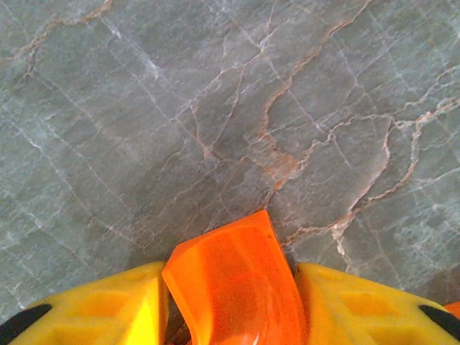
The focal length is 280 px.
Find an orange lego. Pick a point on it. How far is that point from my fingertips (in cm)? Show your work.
Where the fingertips would meet: at (234, 275), depth ≈ 9.3 cm
Orange lego: at (228, 279), depth ≈ 7.7 cm
Ahead = object depth − fingertip depth = 7.7 − 9.3 = -1.6 cm
Right of the fingertips ≈ -0.1 cm
Down from the fingertips ≈ -0.5 cm
Total distance = √(ahead² + right² + down²) = √((-1.6)² + (-0.1)² + (-0.5)²) = 1.7 cm
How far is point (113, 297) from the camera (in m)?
0.07
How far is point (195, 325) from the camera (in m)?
0.07
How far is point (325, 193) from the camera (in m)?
0.09
